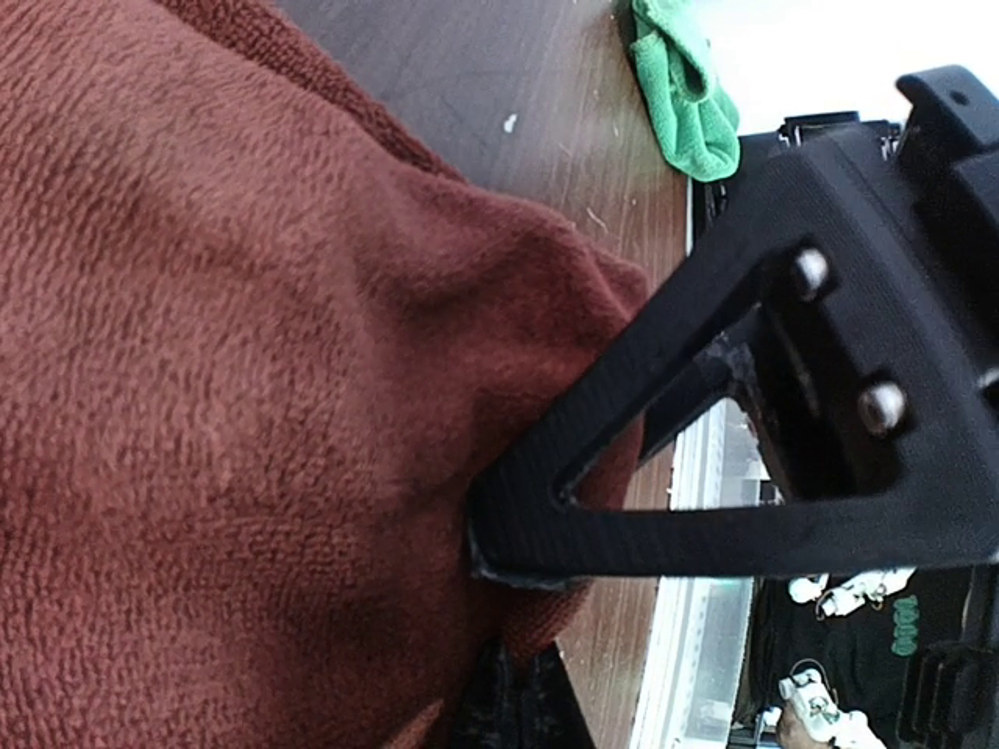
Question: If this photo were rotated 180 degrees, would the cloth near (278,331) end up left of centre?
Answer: no

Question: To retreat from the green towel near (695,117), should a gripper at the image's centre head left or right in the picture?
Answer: left

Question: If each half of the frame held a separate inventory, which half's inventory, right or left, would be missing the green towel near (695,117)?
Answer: left

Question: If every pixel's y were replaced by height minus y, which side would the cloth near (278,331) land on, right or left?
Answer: left

